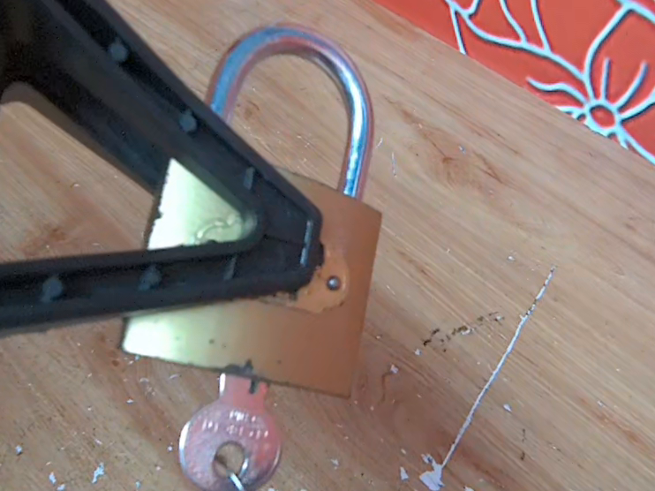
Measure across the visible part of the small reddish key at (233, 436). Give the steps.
Actual size ≈ 1.9 cm
Opposite edges: (181, 430), (280, 442)
Size in the image = sqrt((280 - 181)^2 + (442 - 430)^2) = 100 px
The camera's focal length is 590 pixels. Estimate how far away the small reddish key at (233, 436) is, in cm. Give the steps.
Depth = focal length * actual size / size in the image = 590 * 1.9 / 100 = 11.2 cm
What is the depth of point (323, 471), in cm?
27.7
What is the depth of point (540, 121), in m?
0.533
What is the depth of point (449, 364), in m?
0.330
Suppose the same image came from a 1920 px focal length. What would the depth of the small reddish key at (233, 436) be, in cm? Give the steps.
Depth = focal length * actual size / size in the image = 1920 * 1.9 / 100 = 36.5 cm
